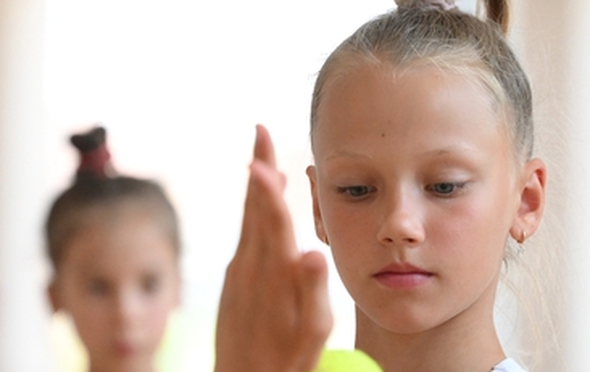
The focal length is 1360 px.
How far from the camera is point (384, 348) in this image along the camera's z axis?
55.6 inches

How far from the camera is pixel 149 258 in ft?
8.04

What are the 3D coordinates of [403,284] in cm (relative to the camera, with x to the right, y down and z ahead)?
(10, 9, 129)

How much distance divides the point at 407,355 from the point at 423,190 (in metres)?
0.20

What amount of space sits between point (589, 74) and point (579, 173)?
10428 millimetres

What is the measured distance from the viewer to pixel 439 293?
1.31m

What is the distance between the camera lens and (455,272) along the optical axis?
1.31 meters

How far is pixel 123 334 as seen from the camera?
2.38 m

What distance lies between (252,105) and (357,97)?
12.3m

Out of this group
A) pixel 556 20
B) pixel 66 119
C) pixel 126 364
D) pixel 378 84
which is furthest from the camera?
pixel 66 119

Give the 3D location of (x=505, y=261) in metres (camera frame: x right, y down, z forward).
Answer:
(0.24, 0.09, 1.58)

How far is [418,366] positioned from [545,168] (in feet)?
0.89

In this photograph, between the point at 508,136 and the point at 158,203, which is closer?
the point at 508,136

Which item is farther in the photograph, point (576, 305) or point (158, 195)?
point (576, 305)

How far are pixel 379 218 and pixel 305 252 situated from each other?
0.32 meters

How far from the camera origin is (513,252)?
62.1 inches

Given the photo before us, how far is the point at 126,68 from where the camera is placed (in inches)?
531

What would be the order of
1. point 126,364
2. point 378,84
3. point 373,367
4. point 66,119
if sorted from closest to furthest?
point 373,367
point 378,84
point 126,364
point 66,119

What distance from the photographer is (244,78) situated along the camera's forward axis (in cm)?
1349

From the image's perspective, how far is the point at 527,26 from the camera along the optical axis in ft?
6.51

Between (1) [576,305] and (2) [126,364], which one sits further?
(1) [576,305]

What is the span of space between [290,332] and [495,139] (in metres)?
0.47

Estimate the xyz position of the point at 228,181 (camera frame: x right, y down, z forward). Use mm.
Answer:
(-654, -47, 13282)
